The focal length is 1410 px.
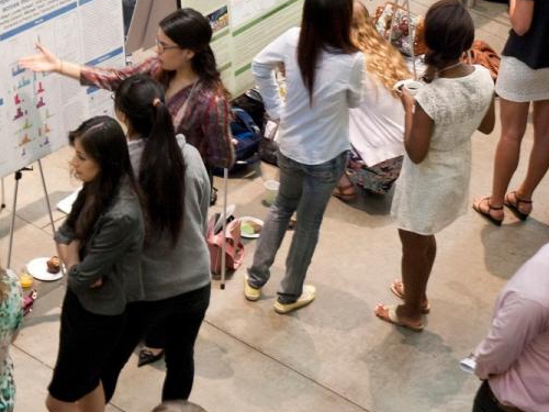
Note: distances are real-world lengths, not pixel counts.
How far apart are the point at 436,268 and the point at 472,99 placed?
1.44 m

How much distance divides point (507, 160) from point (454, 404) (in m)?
1.60

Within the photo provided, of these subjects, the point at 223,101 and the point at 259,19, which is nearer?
the point at 223,101

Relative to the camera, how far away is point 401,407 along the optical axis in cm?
616

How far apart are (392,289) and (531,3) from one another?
1518 millimetres

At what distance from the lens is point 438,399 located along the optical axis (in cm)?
624

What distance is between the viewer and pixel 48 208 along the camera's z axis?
6.66 m

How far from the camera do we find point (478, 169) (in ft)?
26.0

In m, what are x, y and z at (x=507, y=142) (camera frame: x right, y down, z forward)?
(1.17, -0.32, 7.27)

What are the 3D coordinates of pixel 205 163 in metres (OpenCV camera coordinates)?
(-0.29, -0.18, 5.98)

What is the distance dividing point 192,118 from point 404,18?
10.5 feet

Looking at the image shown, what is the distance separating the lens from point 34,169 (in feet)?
24.3

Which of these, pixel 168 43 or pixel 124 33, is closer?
pixel 168 43

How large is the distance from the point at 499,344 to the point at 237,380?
6.05 ft

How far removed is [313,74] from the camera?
19.3 feet

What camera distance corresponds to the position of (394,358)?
21.2 feet

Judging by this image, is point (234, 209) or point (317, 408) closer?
point (317, 408)

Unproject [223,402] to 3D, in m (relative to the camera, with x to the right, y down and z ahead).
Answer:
(-0.22, 0.84, 6.01)

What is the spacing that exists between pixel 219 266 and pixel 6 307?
101 inches

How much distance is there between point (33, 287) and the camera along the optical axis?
21.4 feet

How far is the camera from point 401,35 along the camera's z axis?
8573 millimetres
